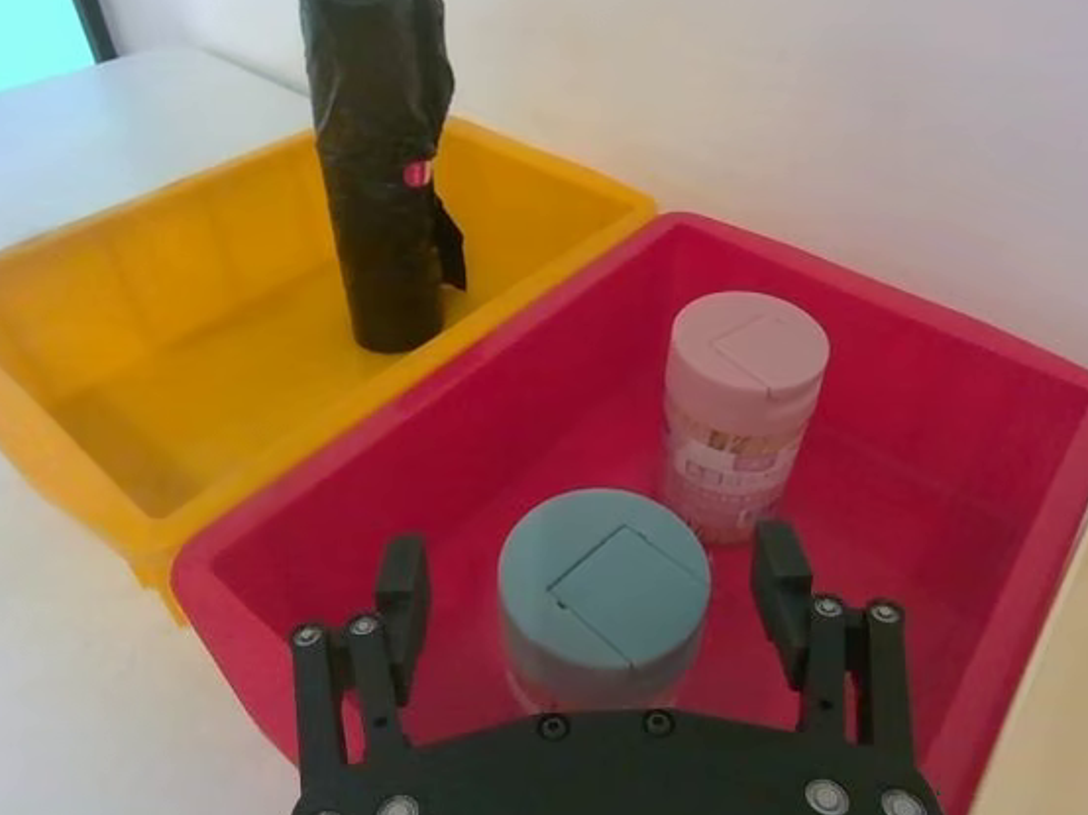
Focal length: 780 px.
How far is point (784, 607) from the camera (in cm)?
15.4
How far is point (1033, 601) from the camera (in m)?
0.182
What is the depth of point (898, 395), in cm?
28.7
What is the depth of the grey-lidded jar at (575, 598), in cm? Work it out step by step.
Actual span ≈ 4.6 cm
Edges: (497, 598), (707, 598)
Span in pixels = 707 - 497 = 210 px
Distance from the camera = focal length × actual span / span in pixels = 780 × 4.6 / 210 = 17.1 cm
